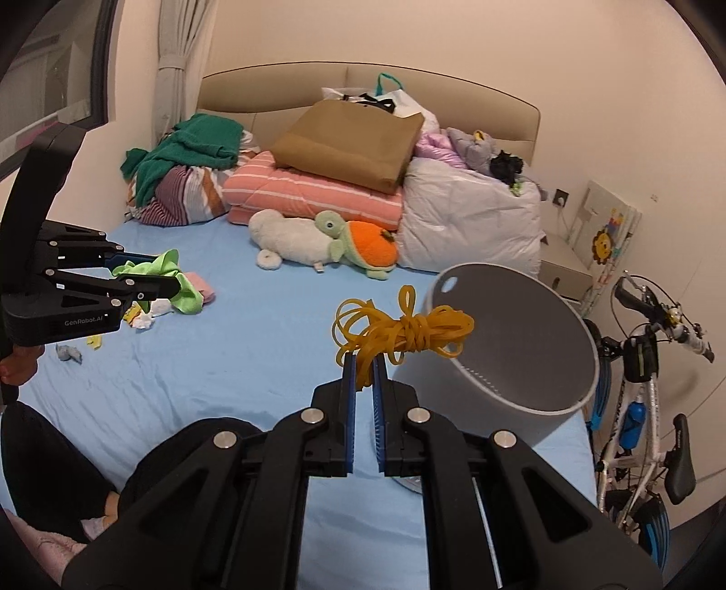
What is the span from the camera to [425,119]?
0.869 metres

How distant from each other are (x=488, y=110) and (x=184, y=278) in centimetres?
124.4

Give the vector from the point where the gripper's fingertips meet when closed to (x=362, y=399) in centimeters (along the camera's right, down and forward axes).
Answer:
(-0.2, 15.2, 33.8)

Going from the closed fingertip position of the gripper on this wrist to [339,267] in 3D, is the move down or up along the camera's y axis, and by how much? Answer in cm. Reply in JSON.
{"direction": "up", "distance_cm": 10.4}

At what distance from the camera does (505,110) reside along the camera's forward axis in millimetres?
900

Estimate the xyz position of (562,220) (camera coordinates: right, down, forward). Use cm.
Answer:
(112.6, -40.3, 124.6)

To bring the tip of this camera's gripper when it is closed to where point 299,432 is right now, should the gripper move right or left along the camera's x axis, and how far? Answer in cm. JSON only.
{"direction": "left", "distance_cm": 1.9}

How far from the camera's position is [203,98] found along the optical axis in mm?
1045

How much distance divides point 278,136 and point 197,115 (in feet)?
1.399

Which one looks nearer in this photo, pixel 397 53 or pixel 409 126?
pixel 409 126

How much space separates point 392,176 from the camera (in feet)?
2.374

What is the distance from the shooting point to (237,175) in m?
0.802

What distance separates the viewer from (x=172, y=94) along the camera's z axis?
0.819 m

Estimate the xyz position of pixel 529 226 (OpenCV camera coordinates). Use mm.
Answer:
(501, -197, 718)

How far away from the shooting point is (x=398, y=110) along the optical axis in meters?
0.838

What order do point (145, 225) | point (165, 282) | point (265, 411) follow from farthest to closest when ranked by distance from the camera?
1. point (145, 225)
2. point (265, 411)
3. point (165, 282)

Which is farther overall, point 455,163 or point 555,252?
point 555,252

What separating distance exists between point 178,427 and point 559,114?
68.00 inches

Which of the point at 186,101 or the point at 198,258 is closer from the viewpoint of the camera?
the point at 198,258

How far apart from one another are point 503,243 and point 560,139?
856mm

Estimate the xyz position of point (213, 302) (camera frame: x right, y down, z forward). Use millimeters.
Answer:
(-359, 25, 609)

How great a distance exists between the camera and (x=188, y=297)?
186 mm

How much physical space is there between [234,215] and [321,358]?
657mm

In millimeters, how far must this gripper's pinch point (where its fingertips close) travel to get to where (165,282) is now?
157

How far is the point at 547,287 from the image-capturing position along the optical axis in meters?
0.316

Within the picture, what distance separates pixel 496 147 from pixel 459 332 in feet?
2.990

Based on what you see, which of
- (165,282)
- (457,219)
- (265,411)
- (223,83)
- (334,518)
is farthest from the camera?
(223,83)
